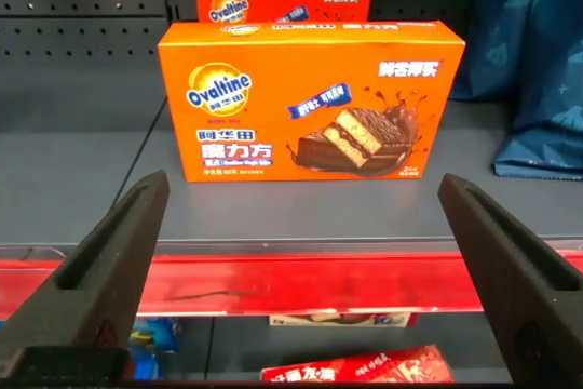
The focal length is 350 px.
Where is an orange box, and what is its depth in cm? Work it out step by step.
Location: (308, 102)
Edges: (170, 103), (445, 100)
Size in pixels = √((445 − 170)² + (103 − 100)²) = 275 px
True size ≈ 18.3 cm
Distance = focal length × true size ÷ size in pixels = 350 × 18.3 ÷ 275 = 23.3 cm
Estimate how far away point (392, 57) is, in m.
0.217
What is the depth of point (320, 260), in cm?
22.4
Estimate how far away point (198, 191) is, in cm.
26.6
